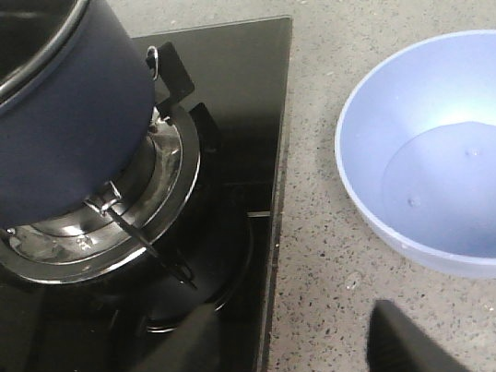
Which horizontal and vertical shift centers the end effector on the bowl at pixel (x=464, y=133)? Answer: 0.113 meters to the right; 0.013 meters up.
What is the remaining forward travel for the fingers to reach the bowl? Answer: 0.203 meters.
